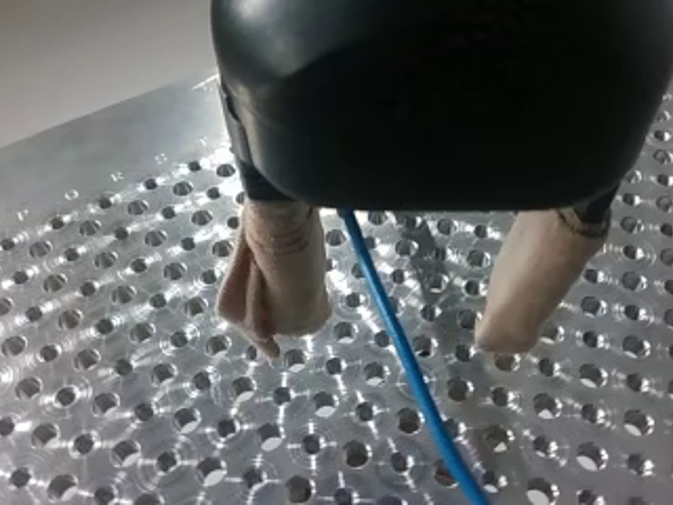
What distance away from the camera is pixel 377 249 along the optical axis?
250 mm

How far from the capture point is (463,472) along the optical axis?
191 mm

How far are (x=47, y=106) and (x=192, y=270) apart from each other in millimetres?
136

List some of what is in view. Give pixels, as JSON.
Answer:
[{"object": "blue cable", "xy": [398, 341]}]

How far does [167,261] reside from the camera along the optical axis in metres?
0.254

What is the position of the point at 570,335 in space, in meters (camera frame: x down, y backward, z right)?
(0.029, -0.218, 0.082)

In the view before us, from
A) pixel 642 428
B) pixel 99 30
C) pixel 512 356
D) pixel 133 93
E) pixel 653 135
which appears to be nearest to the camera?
pixel 642 428

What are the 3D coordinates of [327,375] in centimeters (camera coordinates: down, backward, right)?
(4.2, -21.6, -0.3)

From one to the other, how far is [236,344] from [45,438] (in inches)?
2.63

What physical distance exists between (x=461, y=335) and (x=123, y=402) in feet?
0.383

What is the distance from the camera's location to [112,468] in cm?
20.2

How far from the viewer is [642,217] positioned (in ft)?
0.820

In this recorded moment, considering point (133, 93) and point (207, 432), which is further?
point (133, 93)

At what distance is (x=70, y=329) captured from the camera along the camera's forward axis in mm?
236

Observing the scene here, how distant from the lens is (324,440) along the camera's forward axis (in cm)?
20.2

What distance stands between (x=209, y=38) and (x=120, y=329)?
185mm

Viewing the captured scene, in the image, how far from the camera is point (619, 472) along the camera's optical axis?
0.616 ft

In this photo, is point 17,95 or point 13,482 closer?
point 13,482
